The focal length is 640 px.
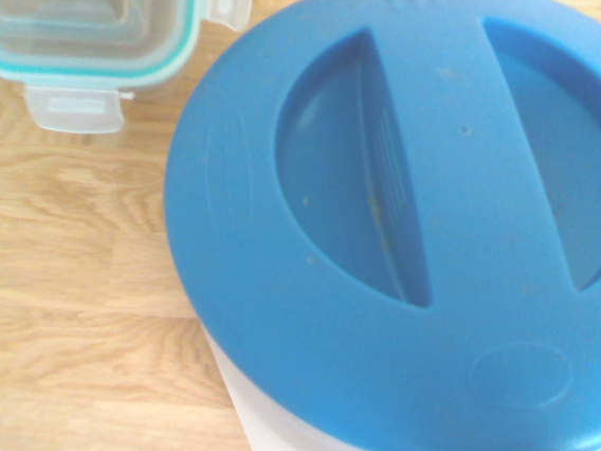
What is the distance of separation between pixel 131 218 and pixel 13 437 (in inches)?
5.55

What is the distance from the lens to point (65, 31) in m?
0.349

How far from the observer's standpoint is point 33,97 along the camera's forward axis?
34.4cm

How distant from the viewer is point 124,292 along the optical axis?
387 mm

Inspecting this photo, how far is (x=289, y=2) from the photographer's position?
0.424 m

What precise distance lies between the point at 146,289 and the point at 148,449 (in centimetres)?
9.1

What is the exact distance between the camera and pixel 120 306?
386 millimetres

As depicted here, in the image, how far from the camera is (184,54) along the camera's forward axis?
0.341 meters

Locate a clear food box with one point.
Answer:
(84, 34)

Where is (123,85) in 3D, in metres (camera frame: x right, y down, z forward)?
(-0.093, -0.073, 0.337)

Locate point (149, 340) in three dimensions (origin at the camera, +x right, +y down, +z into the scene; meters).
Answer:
(-0.089, 0.068, 0.383)

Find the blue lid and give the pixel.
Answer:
(411, 226)

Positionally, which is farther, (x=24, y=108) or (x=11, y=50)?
(x=24, y=108)

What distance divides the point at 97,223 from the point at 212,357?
107 mm

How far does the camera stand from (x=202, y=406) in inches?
14.84

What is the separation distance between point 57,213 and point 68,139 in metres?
0.047

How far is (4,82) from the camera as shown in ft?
1.335
